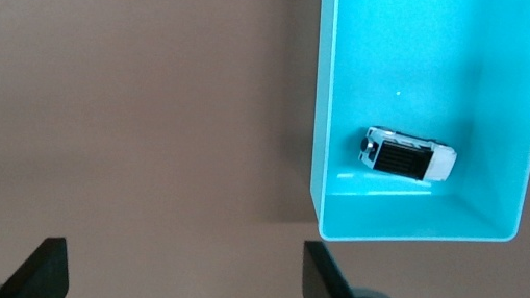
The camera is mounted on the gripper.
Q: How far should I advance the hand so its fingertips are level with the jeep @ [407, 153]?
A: About 34.6 centimeters
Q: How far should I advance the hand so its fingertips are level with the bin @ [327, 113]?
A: About 29.5 centimeters
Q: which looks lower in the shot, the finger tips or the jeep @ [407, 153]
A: The finger tips
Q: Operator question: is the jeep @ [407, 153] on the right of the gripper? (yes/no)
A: Yes
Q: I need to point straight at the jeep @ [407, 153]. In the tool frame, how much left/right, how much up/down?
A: Right by 26.2 centimeters; down by 4.6 centimeters
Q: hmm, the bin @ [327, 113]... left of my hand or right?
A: Right
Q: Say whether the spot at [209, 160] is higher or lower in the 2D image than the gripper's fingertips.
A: Higher
